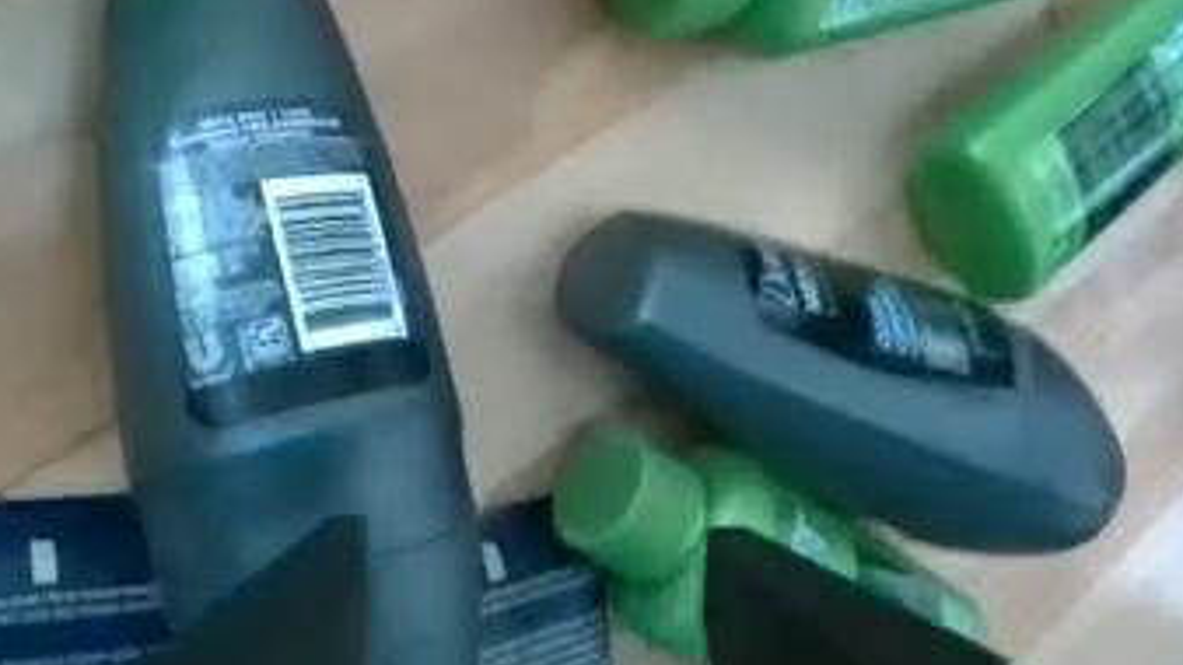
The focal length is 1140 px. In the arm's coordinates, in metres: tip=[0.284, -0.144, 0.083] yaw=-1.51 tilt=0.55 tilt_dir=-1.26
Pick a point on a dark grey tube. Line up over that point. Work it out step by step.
Dark grey tube: at (271, 330)
Spot straight below the gripper: (371, 471)
Gap right in the image ≈ -0.010 m
Gap up in the image ≈ 0.017 m
Image right, in the arm's axes = (cos(yaw), sin(yaw)) = (cos(-1.51), sin(-1.51)) = (0.061, -0.998)
Image up, in the arm's axes = (-sin(yaw), cos(yaw)) = (0.998, 0.061)
Move = gap right × image right + gap up × image up = -0.010 × (0.061, -0.998) + 0.017 × (0.998, 0.061) = (0.016, 0.011) m
New position = tip + move = (0.284, -0.144) + (0.016, 0.011) = (0.300, -0.133) m
Length of the move = √(0.016² + 0.011²) = 0.019 m
Already lined up (within 0.02 m)? 0.019 < 0.02, so yes
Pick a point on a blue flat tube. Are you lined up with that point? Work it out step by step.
Blue flat tube: at (8, 649)
Spot straight below the gripper: (371, 471)
Gap right in the image ≈ -0.039 m
Gap up in the image ≈ -0.029 m
Image right, in the arm's axes = (cos(yaw), sin(yaw)) = (cos(-1.51), sin(-1.51)) = (0.061, -0.998)
Image up, in the arm's axes = (-sin(yaw), cos(yaw)) = (0.998, 0.061)
Move = gap right × image right + gap up × image up = -0.039 × (0.061, -0.998) + (-0.029) × (0.998, 0.061) = (-0.031, 0.037) m
New position = tip + move = (0.284, -0.144) + (-0.031, 0.037) = (0.253, -0.107) m
Length of the move = √((-0.031)² + 0.037²) = 0.048 m
Lined up (within 0.02 m)? 0.048 ≥ 0.02, so no
